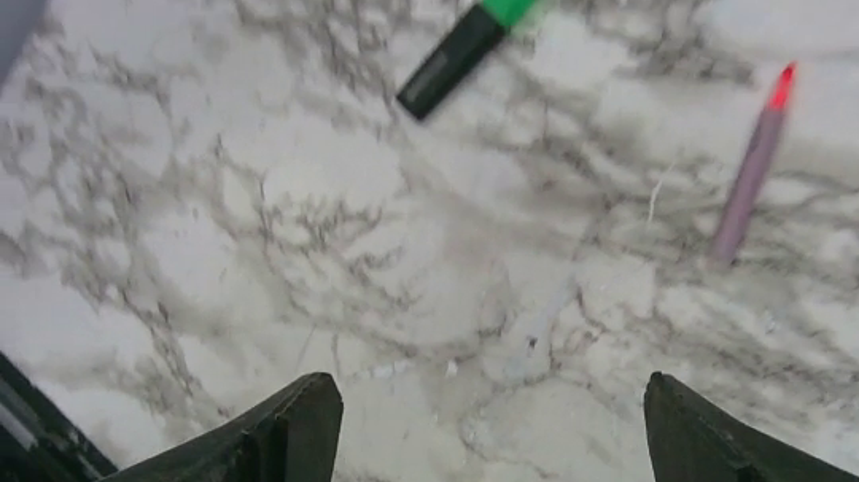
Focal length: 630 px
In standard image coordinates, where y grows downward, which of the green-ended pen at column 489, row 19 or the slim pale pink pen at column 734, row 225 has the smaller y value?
the green-ended pen
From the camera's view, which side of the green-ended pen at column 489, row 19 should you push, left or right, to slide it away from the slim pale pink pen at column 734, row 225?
right
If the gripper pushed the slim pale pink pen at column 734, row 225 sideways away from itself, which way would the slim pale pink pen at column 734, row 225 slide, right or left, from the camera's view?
right
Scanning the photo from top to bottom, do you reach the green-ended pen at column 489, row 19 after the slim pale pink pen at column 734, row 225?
no
